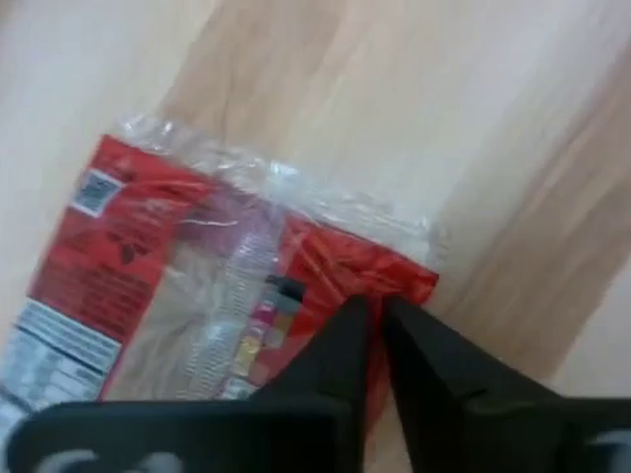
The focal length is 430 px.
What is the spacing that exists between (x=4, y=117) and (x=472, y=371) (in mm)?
106

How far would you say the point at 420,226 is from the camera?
7.9 cm

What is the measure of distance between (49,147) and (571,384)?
0.116 meters

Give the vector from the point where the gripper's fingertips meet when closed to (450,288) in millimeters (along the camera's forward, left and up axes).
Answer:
(-29, -10, 10)

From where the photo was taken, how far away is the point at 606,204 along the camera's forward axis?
7.2 cm

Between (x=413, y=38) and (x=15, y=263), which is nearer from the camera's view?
(x=413, y=38)

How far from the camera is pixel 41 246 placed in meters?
0.097

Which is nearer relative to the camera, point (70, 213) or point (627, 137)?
point (627, 137)

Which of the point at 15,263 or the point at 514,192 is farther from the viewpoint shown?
the point at 15,263

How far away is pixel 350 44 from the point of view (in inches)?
3.06

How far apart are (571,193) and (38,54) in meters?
0.108

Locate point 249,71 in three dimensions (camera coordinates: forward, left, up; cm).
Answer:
(8.2, 1.3, 3.2)

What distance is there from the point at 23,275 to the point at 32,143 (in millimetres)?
29

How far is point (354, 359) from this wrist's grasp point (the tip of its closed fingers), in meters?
0.040

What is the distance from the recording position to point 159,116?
88 mm

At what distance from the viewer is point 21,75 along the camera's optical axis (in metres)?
0.092

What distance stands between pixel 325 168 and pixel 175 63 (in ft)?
0.119

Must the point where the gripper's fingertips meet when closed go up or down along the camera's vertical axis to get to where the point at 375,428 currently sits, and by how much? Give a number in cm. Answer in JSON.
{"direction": "down", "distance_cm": 2.0}

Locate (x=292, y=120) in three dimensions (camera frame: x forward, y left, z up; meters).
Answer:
(0.082, 0.004, 0.022)

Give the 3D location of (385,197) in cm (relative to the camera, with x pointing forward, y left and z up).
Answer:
(8.0, -1.3, 0.7)

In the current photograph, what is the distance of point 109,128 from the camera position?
0.090 m

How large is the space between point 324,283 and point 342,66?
1.63 inches

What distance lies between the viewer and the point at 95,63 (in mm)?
89

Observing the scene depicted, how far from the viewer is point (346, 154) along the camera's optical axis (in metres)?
0.080

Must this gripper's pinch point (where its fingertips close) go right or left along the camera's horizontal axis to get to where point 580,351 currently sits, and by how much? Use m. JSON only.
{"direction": "right", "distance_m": 0.033}
